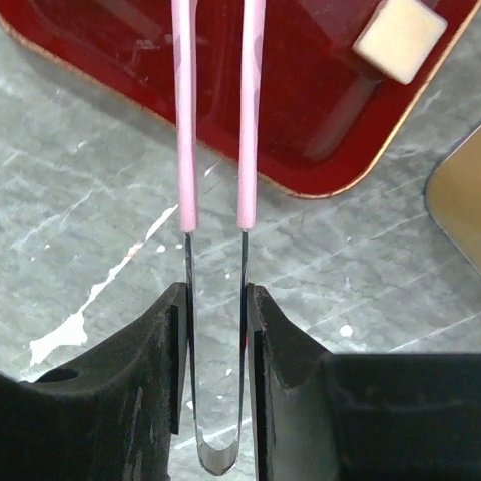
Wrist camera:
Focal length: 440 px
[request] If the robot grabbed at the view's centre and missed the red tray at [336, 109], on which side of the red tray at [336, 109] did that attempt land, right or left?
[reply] left
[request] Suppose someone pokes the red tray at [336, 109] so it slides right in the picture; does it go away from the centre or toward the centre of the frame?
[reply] away from the centre
